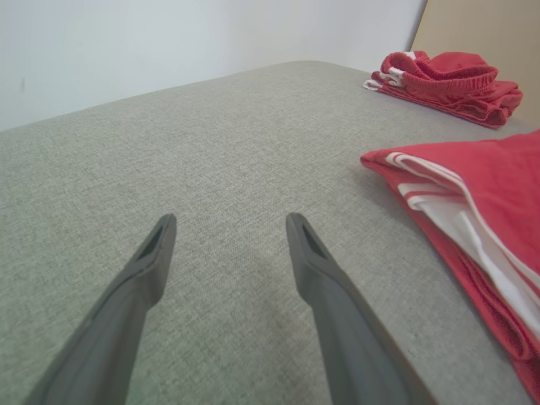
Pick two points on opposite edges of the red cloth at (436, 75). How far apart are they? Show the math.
True size ≈ 15.3 cm
Edge pixels: (385, 59), (519, 102)
Size in pixels = √((519 - 385)² + (102 - 59)²) = 141 px
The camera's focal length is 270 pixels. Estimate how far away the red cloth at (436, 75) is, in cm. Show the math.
Distance from the camera = focal length · true size / size in pixels = 270 · 15.3 / 141 = 29.3 cm
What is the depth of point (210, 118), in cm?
25.8
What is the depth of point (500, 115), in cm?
26.9
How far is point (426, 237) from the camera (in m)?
0.16
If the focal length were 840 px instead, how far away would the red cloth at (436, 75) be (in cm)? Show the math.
Distance from the camera = focal length · true size / size in pixels = 840 · 15.3 / 141 = 91.1 cm
